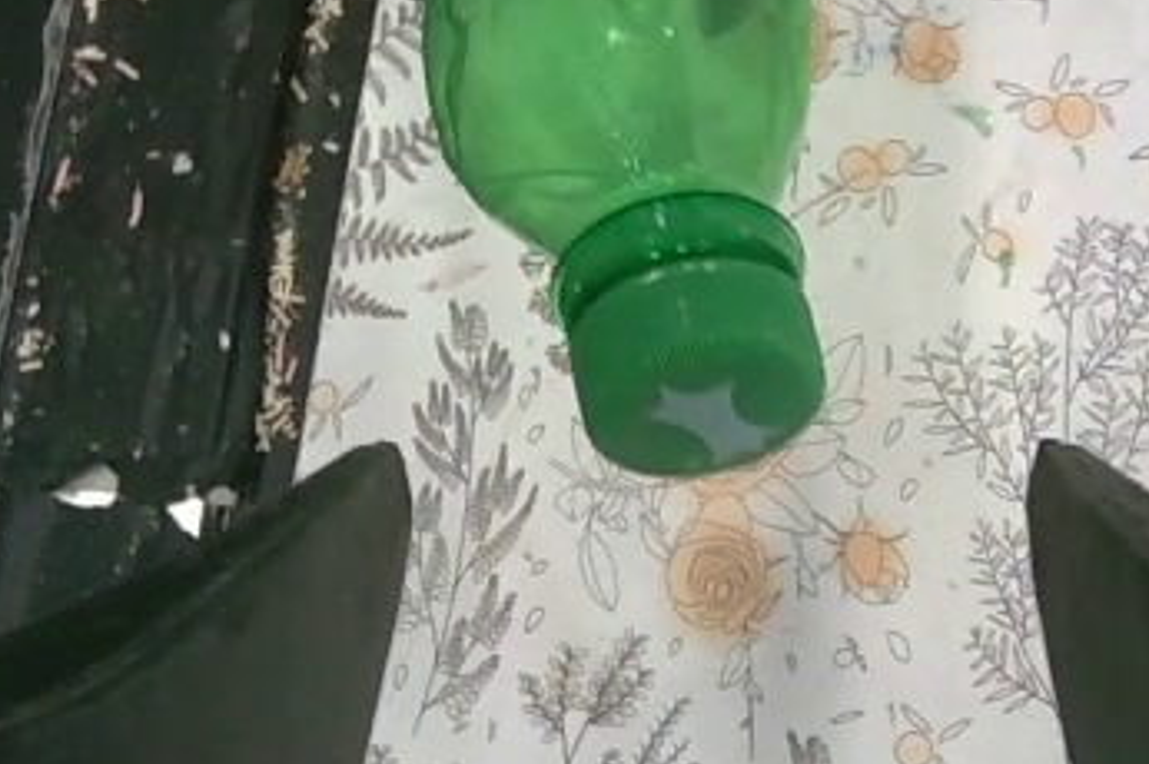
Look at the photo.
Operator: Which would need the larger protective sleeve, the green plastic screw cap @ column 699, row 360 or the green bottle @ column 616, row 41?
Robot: The green bottle.
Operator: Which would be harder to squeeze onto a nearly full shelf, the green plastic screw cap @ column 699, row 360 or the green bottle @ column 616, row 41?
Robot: The green bottle.
